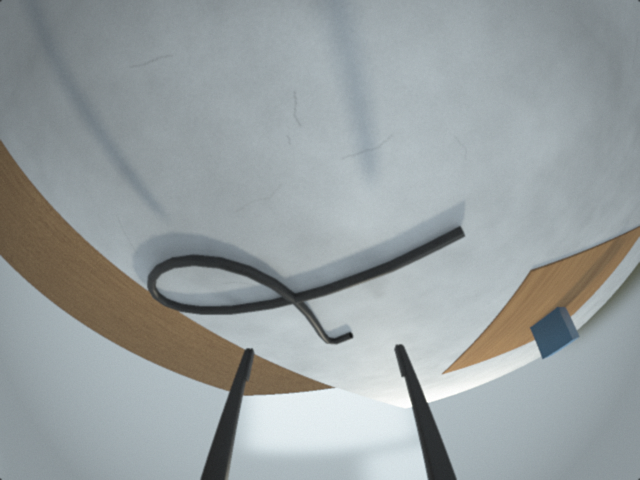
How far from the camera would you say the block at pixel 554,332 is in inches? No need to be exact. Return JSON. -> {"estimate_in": 8}
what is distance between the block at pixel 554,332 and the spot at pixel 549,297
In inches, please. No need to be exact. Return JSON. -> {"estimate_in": 3}
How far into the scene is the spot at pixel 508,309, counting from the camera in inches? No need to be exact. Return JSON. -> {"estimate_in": 7}
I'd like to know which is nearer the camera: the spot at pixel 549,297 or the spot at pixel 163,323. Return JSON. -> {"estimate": "spot at pixel 549,297"}
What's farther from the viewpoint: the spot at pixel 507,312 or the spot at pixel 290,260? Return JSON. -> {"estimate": "spot at pixel 507,312"}
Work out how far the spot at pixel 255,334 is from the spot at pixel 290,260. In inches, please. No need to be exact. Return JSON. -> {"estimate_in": 3}
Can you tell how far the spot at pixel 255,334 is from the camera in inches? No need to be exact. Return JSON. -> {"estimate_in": 6}
